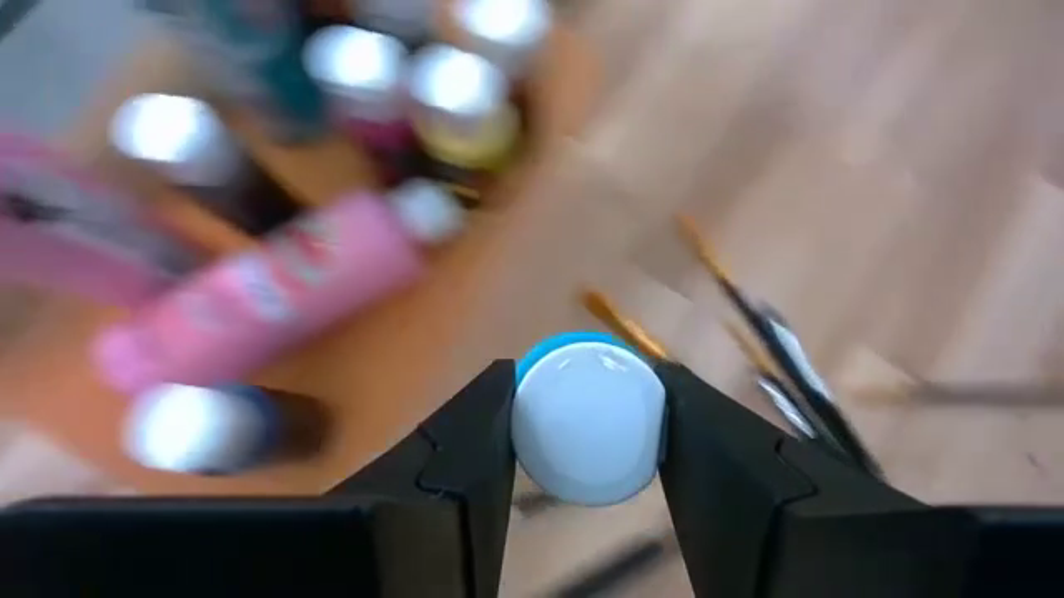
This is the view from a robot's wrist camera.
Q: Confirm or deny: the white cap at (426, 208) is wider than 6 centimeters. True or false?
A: False.
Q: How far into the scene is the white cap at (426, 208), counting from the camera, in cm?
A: 25.3
